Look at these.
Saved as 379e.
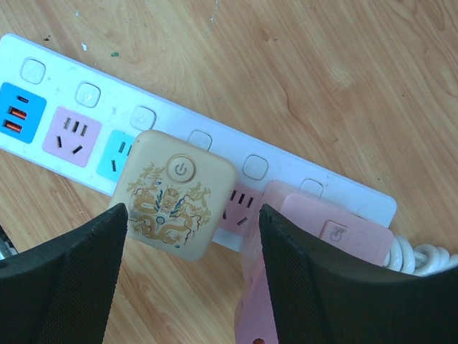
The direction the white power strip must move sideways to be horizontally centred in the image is right.
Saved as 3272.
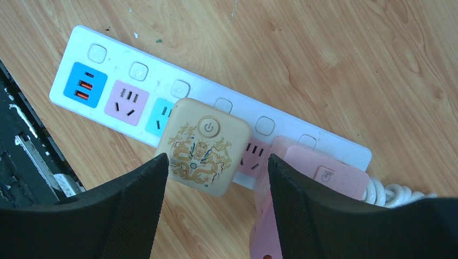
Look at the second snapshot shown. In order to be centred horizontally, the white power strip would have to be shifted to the right.
